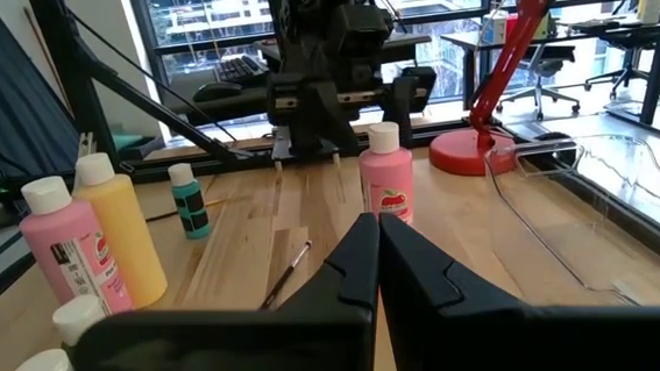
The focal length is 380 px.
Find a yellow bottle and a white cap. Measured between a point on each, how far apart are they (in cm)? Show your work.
Yellow bottle: at (107, 190), depth ≈ 34.6 cm
White cap: at (44, 192), depth ≈ 29.5 cm
Difference in the image plane ≈ 1.8 cm
Depth difference = 34.6 - 29.5 = 5.1 cm
Straight-line distance = sqrt(difference in the image plane^2 + depth difference^2) = sqrt(1.8^2 + 5.1^2) = 5.4 cm
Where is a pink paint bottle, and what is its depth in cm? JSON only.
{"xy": [61, 229], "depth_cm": 29.8}
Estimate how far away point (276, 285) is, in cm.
40.0
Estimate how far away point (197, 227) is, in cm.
49.9
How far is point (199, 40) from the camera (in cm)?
337.2
